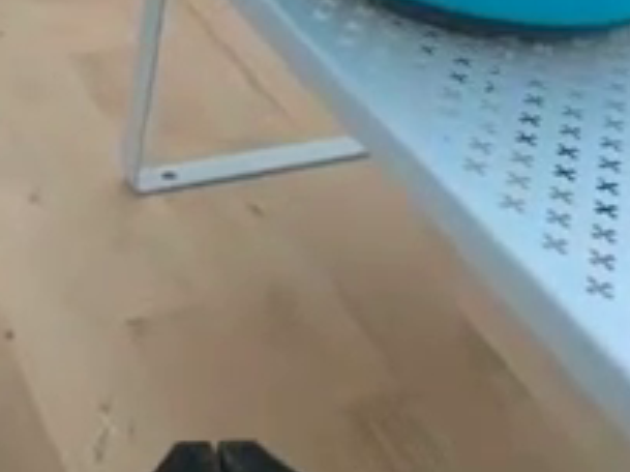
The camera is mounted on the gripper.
Question: camera to the spot at pixel (581, 100) distance pls
1. 31.6 cm 2. 21.9 cm 3. 45.7 cm
Answer: 1.

Question: Of the spot at pixel (352, 1) and the spot at pixel (401, 243), which has the smaller depth?
1. the spot at pixel (401, 243) 2. the spot at pixel (352, 1)
Answer: 2.

Question: Which of these is closer to the viewer: the spot at pixel (355, 209) or the spot at pixel (321, 1)?
1. the spot at pixel (321, 1) 2. the spot at pixel (355, 209)
Answer: 1.

Question: How far does the camera sit from the spot at pixel (398, 377)?
1. 40.5 cm 2. 28.1 cm 3. 19.5 cm 4. 13.5 cm
Answer: 1.

Question: How far back from the lens is the spot at pixel (122, 69)?
1. 12.3 cm 2. 25.6 cm 3. 5.9 cm 4. 53.3 cm
Answer: 4.

